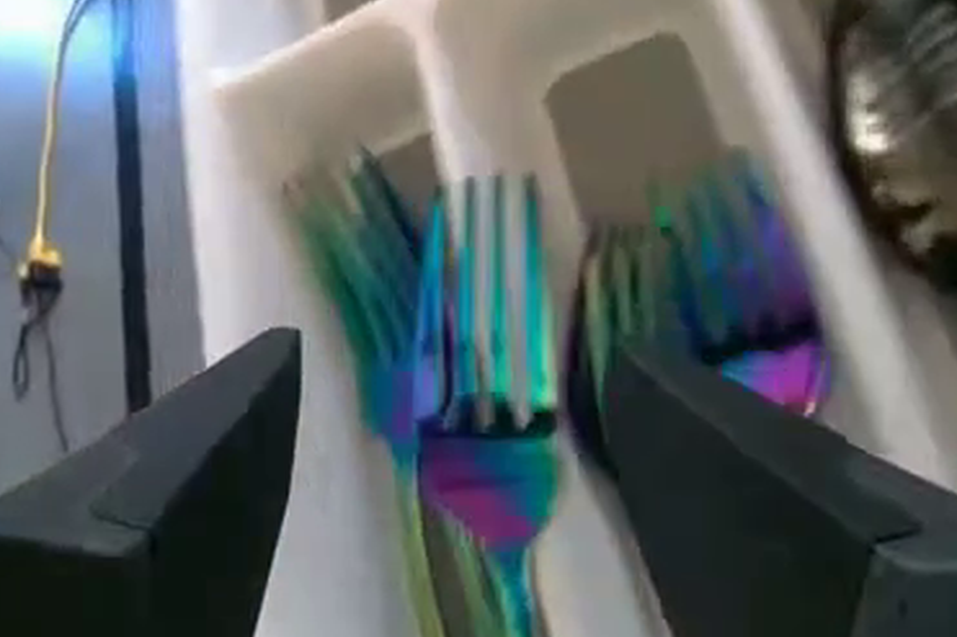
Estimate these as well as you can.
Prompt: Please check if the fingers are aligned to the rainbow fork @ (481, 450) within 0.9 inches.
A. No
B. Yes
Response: A

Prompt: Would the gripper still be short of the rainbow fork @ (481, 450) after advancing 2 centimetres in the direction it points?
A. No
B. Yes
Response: B

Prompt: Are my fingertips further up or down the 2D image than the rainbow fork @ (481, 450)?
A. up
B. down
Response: A

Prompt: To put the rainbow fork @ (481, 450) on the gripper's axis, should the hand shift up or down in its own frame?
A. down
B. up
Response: A

